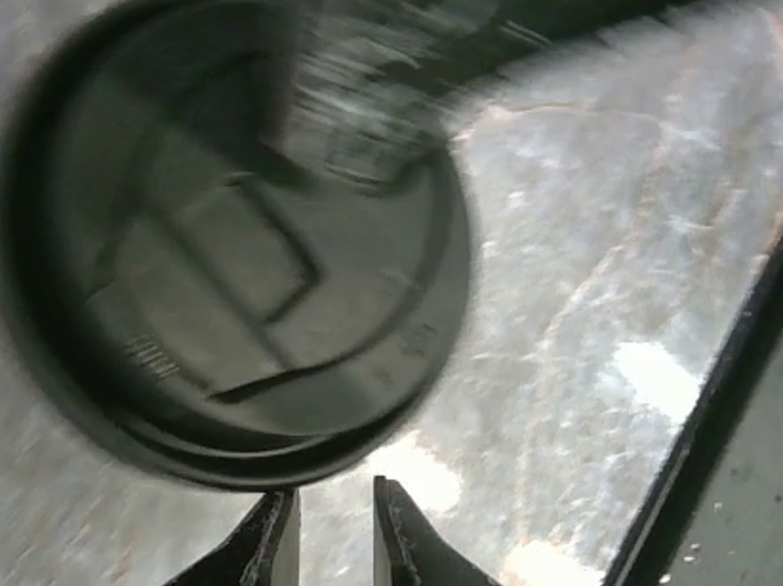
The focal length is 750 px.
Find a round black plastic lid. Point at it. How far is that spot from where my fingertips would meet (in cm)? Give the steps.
Where the fingertips would meet: pixel (334, 499), depth ~ 14.9 cm
Round black plastic lid: pixel (237, 316), depth ~ 11.6 cm
Ahead = object depth - fingertip depth = 11.6 - 14.9 = -3.3 cm
Right of the fingertips ~ -1.5 cm
Down from the fingertips ~ -3.2 cm
Distance = sqrt(ahead**2 + right**2 + down**2) = sqrt((-3.3)**2 + (-1.5)**2 + (-3.2)**2) = 4.8 cm
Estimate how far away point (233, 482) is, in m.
0.125
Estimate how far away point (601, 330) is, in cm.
27.9
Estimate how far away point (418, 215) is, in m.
0.127
